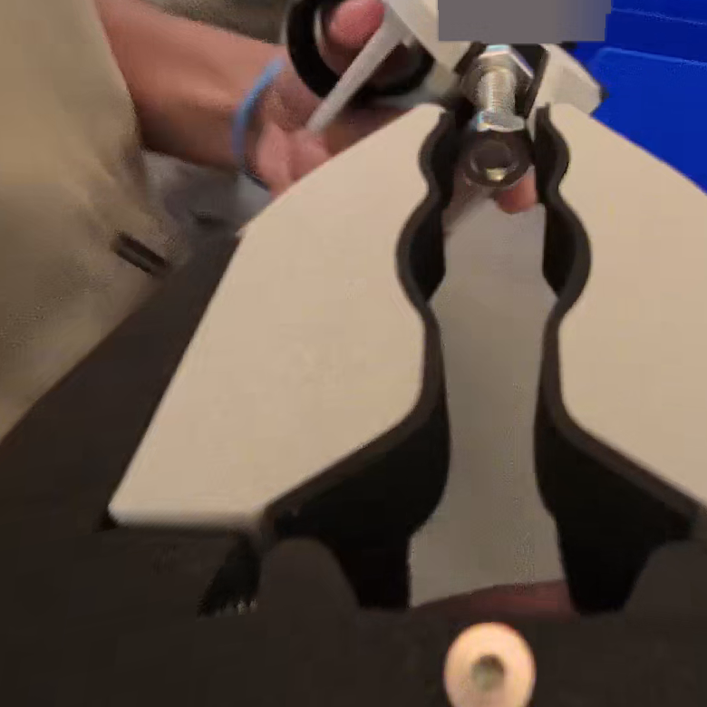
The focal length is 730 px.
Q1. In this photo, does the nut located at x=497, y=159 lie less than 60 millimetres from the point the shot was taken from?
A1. no

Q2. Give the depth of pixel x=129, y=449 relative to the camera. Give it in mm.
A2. 78 millimetres

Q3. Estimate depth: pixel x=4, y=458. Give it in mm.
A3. 79 millimetres

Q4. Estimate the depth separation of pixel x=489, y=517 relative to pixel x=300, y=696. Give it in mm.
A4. 231 millimetres

